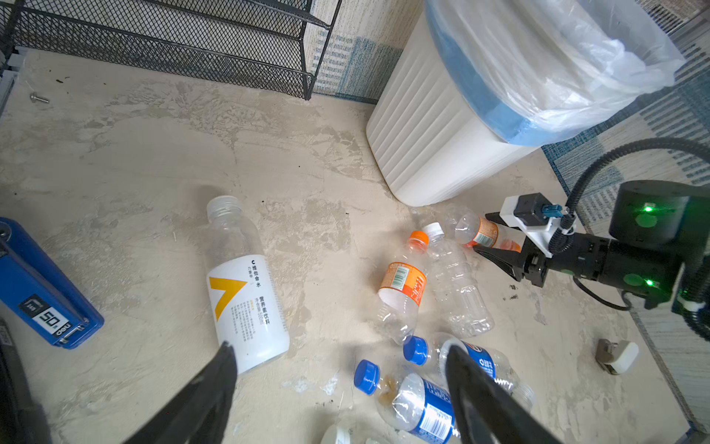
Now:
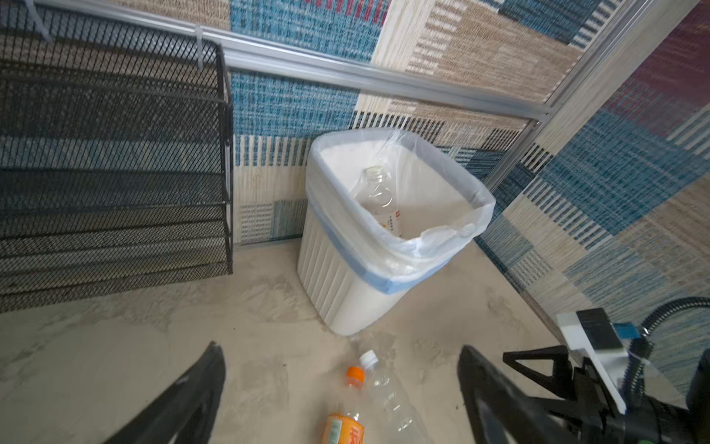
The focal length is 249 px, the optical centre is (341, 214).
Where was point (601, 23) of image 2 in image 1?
out of view
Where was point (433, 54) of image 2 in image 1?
out of view
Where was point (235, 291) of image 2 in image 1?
[300, 132]
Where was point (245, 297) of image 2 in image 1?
[310, 141]
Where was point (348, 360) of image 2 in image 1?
[409, 228]
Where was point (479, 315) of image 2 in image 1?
hidden
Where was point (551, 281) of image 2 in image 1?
hidden
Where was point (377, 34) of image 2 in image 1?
out of view
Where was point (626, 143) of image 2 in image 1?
out of view
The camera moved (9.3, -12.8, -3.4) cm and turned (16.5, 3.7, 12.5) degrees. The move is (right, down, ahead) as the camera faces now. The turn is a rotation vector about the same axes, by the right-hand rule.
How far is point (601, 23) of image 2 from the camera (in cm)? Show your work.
Same point in image 1: out of view, so can't triangulate
Depth by eye ≈ 53.2 cm
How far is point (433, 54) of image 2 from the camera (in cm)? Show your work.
Same point in image 1: out of view, so can't triangulate
Depth by eye ≈ 43.9 cm
